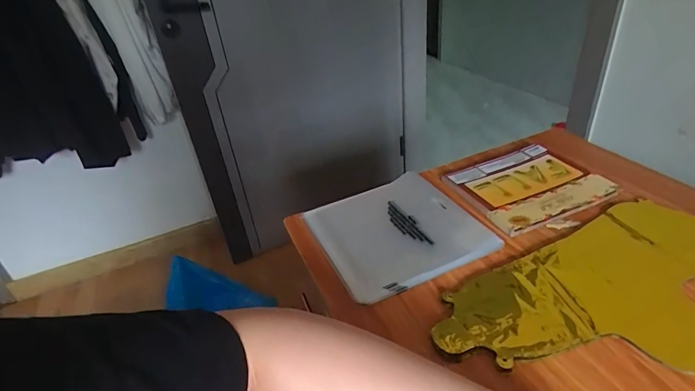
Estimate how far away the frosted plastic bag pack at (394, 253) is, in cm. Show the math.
Edge pixels: (345, 288), (487, 228)
True span: about 21.3 cm
Apparent span = sqrt((487 - 345)^2 + (288 - 228)^2) = 154 px
Focal length: about 410 px
Depth = focal length * true span / apparent span = 410 * 21.3 / 154 = 56.7 cm
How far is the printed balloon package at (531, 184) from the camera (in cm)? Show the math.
Edge pixels: (443, 177), (618, 189)
True span: about 26.9 cm
Apparent span = sqrt((618 - 443)^2 + (189 - 177)^2) = 175 px
Depth = focal length * true span / apparent span = 410 * 26.9 / 175 = 63.0 cm
